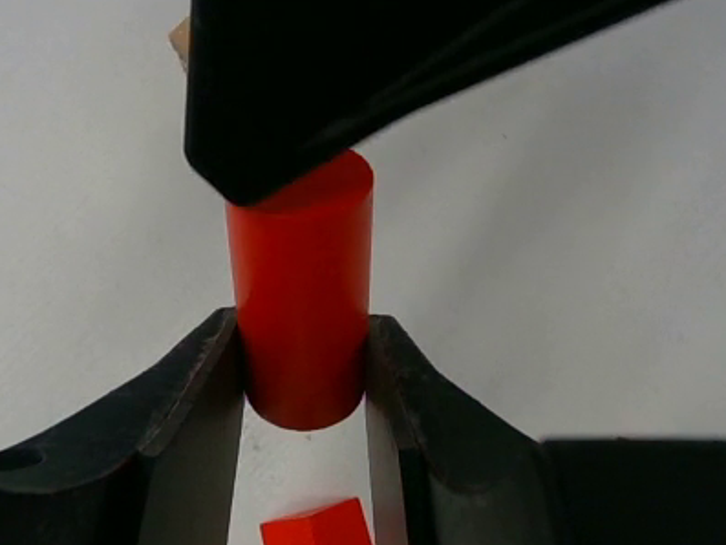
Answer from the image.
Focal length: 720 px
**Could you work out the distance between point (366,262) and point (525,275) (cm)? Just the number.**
25.5

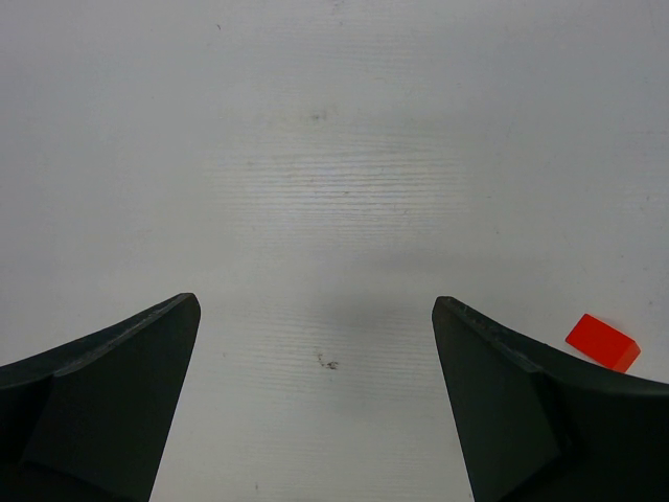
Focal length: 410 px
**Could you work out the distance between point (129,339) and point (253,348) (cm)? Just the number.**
22.2

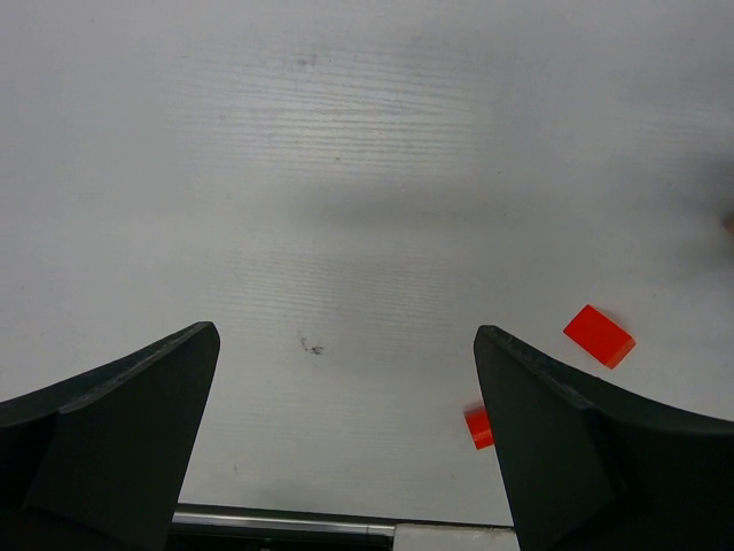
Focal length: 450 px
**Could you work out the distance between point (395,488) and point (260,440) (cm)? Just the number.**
10.9

